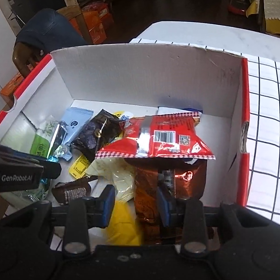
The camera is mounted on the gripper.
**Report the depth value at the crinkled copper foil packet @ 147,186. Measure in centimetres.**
18.1 centimetres

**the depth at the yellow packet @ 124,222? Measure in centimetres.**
18.0 centimetres

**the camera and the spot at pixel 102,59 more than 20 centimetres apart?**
Yes

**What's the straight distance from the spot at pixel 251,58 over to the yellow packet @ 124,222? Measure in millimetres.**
376 millimetres

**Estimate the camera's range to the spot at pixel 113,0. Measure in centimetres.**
238.0 centimetres

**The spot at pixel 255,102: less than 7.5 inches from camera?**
No

